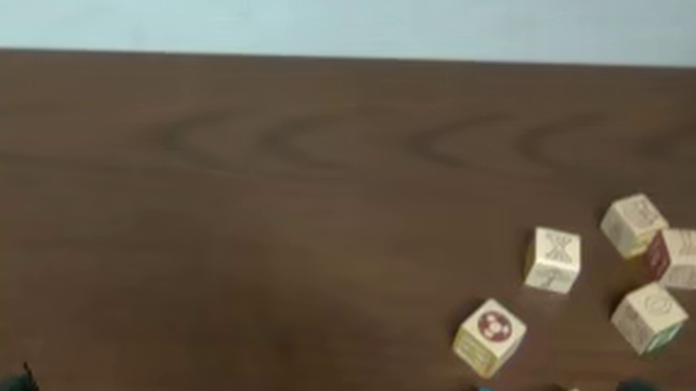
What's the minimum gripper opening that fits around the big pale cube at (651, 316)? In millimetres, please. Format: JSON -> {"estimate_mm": 39}
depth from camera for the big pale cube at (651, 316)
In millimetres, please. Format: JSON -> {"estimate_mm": 496}
